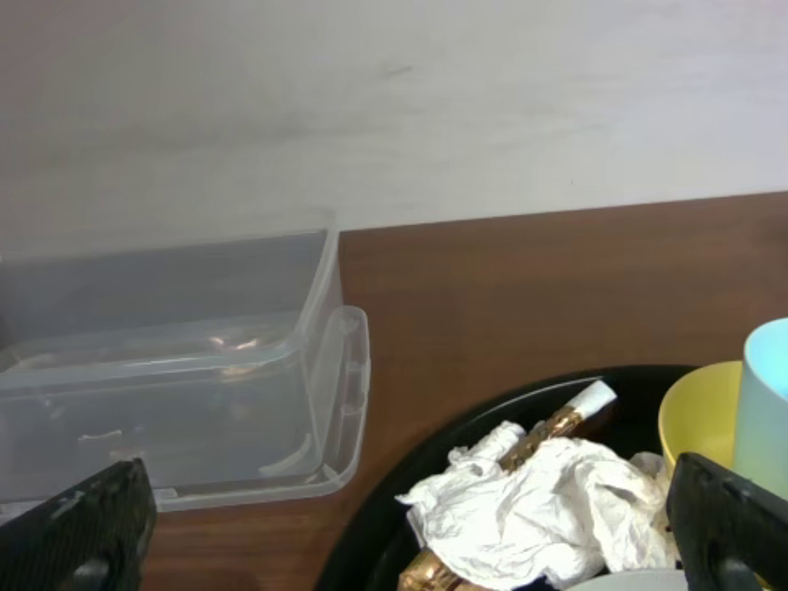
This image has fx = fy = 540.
<question>Where does the round black tray at [375, 550] lie vertically with respect to the gripper's line of approach, according to the wrist camera?</question>
<answer>down 5.9 in</answer>
<question>How far to the left or right of where the gripper is pointing is the round black tray at [375, 550]?</question>
<answer>left 0.8 in</answer>
<question>how far forward must the claw go to be level with the round black tray at [375, 550]</question>
<answer>about 4.1 in</answer>
